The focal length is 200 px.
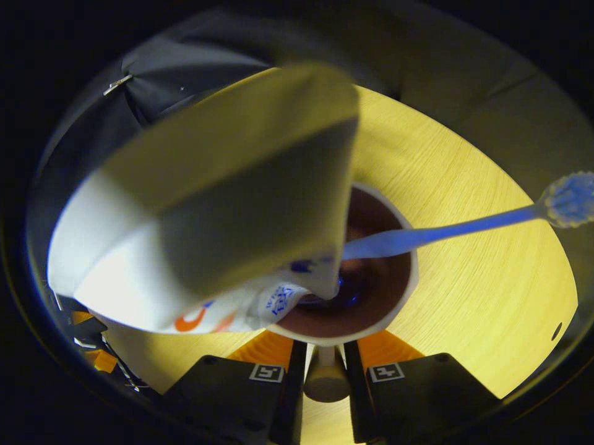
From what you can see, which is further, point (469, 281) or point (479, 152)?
point (479, 152)

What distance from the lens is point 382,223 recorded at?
81 millimetres

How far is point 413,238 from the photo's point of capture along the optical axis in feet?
0.20

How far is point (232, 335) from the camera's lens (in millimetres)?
160

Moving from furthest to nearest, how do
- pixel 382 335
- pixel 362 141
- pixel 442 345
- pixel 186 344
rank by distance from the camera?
pixel 362 141 > pixel 186 344 > pixel 442 345 > pixel 382 335

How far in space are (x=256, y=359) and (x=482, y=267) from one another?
235 mm

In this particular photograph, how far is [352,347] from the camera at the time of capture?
0.08 m

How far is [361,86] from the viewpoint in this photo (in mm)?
257

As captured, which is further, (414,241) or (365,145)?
(365,145)

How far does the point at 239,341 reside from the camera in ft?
0.52

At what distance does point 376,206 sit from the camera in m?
0.08

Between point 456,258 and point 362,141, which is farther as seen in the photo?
point 362,141

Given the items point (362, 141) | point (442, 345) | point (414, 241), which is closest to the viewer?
point (414, 241)

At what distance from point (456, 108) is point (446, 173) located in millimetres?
110

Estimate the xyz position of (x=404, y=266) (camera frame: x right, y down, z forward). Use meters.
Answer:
(0.042, 0.019, 0.068)

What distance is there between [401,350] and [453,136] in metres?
0.32

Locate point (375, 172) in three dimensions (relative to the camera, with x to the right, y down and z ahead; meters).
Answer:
(0.085, -0.064, 0.201)

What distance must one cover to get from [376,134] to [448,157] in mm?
105

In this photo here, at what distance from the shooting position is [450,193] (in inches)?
7.01

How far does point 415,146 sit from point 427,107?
8.7 centimetres

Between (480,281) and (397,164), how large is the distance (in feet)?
0.60

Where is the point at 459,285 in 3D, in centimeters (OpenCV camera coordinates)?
(16.2, 7.3, 14.2)

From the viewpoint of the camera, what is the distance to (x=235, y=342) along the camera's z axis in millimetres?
157
